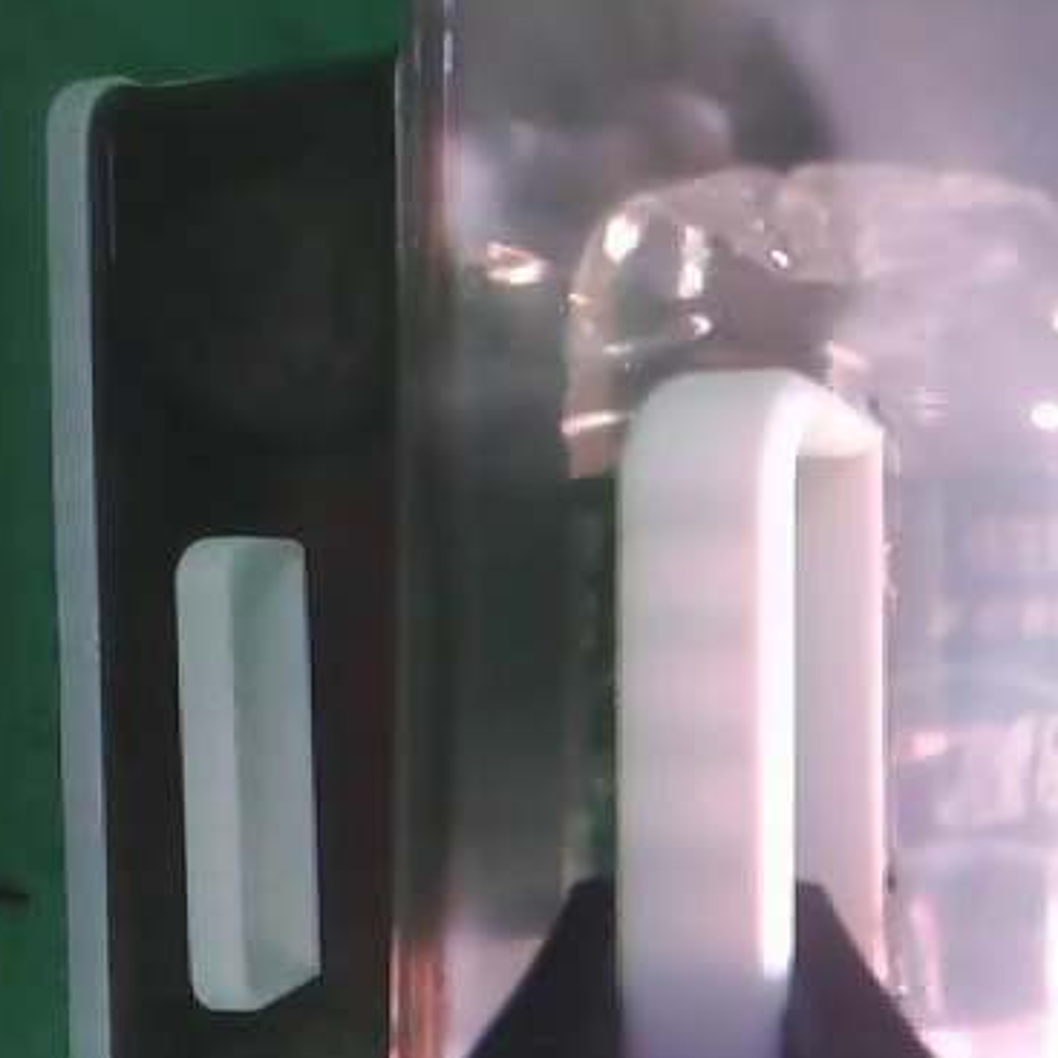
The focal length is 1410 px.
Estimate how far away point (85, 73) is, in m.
0.34
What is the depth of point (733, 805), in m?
0.09
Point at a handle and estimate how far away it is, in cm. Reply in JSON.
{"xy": [243, 629], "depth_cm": 29.3}
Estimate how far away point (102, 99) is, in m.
0.34
